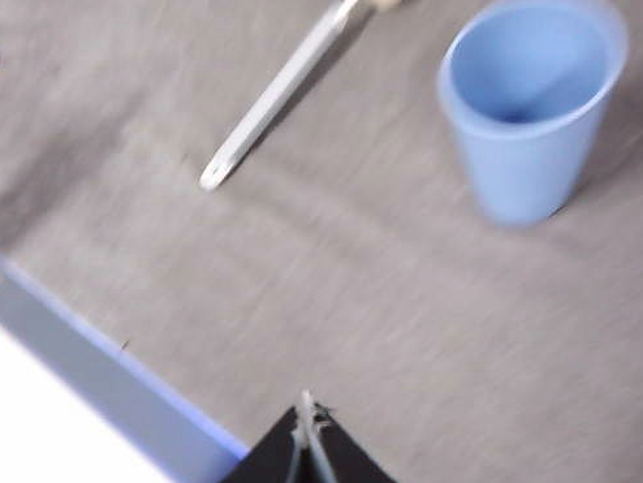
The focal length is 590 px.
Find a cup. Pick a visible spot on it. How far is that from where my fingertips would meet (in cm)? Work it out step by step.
Where the fingertips would meet: pixel (306, 421), depth: about 13.4 cm
Cup: pixel (533, 68), depth: about 34.1 cm
Ahead = object depth - fingertip depth = 34.1 - 13.4 = 20.7 cm
Right of the fingertips: about 13.1 cm
Down from the fingertips: about -16.5 cm
Distance = sqrt(ahead^2 + right^2 + down^2) = sqrt(20.7^2 + 13.1^2 + (-16.5)^2) = 29.5 cm
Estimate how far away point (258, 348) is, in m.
0.40
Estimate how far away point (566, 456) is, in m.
0.32
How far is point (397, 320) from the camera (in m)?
0.38
